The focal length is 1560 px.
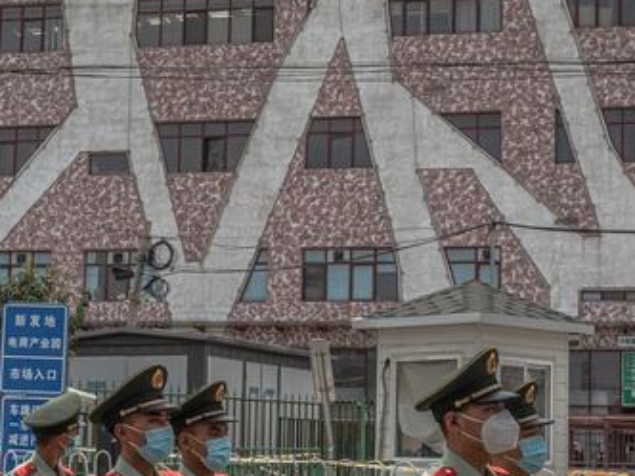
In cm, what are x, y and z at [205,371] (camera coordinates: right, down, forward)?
(-202, 242, 2813)

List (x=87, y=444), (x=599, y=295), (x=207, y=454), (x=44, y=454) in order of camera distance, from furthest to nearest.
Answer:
(x=599, y=295)
(x=87, y=444)
(x=44, y=454)
(x=207, y=454)

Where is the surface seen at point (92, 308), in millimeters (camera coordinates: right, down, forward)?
(-6092, 1917, 42218)

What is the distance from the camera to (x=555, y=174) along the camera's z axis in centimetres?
4012

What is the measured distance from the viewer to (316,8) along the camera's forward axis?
41.9 m

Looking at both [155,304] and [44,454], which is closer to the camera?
[44,454]

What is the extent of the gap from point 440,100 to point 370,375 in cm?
739

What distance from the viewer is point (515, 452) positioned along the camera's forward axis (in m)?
7.07

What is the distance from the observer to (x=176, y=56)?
42.5 meters

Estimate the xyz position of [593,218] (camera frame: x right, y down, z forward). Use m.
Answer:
(6.96, -0.48, 39.67)

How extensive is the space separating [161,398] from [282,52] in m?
35.3

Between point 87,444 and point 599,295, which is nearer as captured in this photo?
point 87,444

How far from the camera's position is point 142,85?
42631 millimetres

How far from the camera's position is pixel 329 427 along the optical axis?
19759 millimetres

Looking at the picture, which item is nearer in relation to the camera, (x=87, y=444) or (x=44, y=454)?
(x=44, y=454)

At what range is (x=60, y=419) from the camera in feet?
29.6

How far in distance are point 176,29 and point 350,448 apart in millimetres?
22660

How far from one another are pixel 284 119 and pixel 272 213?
99.0 inches

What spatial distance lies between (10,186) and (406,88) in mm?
11200

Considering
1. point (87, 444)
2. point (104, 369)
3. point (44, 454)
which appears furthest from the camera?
point (104, 369)

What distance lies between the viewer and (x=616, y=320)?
39202 mm

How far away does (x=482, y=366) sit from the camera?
5780 millimetres

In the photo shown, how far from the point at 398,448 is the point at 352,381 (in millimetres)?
17564
